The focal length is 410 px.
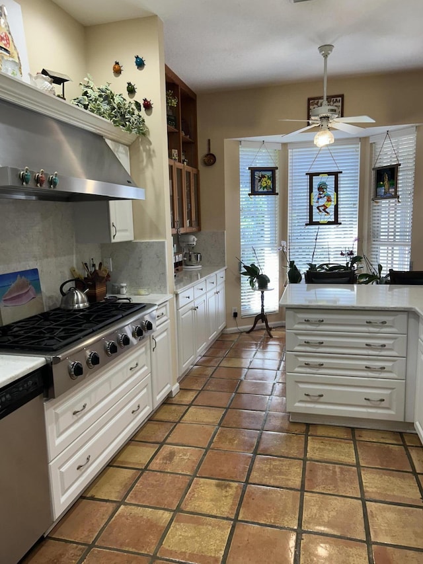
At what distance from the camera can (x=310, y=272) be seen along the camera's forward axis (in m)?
3.90

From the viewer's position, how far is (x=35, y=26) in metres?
2.72

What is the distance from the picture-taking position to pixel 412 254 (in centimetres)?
486

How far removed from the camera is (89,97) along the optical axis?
2932 mm

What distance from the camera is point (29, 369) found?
1.79m

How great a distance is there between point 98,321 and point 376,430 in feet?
6.76

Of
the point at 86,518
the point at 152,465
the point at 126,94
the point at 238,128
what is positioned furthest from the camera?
the point at 238,128

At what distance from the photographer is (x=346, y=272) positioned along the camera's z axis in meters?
3.89

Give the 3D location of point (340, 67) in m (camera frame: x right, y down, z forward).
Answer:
(1.36, -2.27, 4.38)

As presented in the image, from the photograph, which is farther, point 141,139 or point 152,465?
point 141,139

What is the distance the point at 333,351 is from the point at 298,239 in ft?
9.67

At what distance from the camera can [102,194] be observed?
8.18 feet

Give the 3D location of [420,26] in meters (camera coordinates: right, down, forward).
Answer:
(1.75, -2.14, 3.45)

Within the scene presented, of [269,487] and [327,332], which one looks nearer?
[269,487]

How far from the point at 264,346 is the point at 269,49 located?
3.08 m

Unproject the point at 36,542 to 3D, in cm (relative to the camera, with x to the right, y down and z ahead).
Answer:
(-81, 120, 191)

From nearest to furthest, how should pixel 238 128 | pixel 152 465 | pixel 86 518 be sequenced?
pixel 86 518, pixel 152 465, pixel 238 128

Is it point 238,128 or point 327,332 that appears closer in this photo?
point 327,332

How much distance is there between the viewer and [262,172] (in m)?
5.36

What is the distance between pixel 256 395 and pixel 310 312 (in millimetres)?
1055

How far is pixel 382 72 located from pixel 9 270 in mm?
4345

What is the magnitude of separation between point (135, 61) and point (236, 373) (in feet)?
9.44

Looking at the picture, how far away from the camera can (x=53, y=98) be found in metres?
2.34
